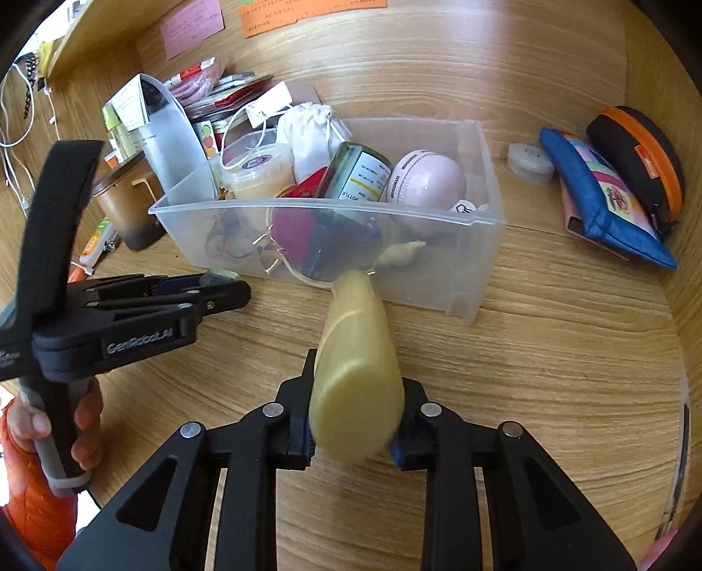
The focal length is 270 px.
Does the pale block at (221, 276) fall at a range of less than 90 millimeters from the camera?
no

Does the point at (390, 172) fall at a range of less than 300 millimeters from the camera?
yes

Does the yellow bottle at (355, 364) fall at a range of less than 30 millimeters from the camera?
no

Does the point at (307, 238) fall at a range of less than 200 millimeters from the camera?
yes

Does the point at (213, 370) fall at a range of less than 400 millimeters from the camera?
yes

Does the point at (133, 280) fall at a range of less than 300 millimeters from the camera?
yes

